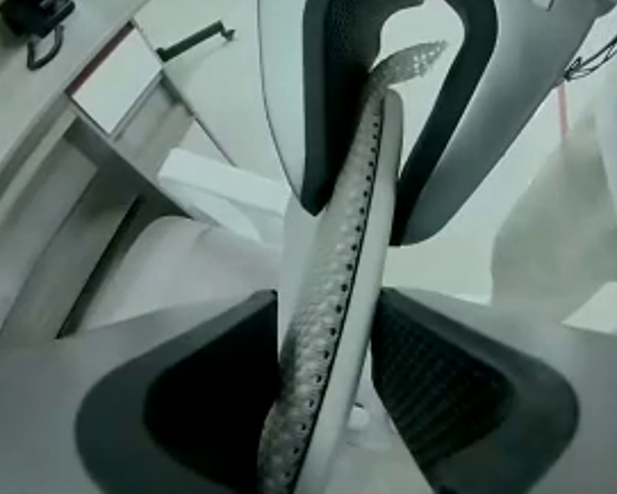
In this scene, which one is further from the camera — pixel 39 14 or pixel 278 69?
pixel 39 14

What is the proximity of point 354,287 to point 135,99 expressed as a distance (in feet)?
2.511

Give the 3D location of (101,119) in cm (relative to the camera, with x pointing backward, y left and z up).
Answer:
(-61.4, 42.7, 23.0)

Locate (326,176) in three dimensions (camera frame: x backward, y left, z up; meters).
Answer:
(-0.122, -0.006, 0.025)

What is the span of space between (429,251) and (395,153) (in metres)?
0.906

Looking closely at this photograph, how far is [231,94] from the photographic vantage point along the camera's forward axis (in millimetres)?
1358

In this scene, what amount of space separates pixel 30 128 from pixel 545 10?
0.686m

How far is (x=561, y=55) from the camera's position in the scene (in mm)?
81

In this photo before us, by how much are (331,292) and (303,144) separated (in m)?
0.052

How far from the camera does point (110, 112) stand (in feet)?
2.055

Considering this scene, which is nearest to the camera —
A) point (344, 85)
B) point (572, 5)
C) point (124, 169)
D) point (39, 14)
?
point (572, 5)

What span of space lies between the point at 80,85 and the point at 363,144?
66.0 centimetres

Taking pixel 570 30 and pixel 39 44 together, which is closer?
pixel 570 30

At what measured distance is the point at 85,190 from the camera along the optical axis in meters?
0.945

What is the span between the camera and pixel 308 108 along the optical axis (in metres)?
0.110

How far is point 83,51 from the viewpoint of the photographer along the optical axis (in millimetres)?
512

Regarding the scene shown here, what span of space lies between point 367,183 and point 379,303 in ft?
0.144

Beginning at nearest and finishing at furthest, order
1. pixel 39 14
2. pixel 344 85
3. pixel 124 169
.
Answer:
1. pixel 344 85
2. pixel 39 14
3. pixel 124 169

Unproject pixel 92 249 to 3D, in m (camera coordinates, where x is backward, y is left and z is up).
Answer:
(-0.910, 0.594, -0.038)

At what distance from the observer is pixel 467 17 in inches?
3.47

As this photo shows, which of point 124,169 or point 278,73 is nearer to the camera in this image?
point 278,73

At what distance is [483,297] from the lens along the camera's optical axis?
88.2cm

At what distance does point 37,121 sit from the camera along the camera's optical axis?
0.482 meters
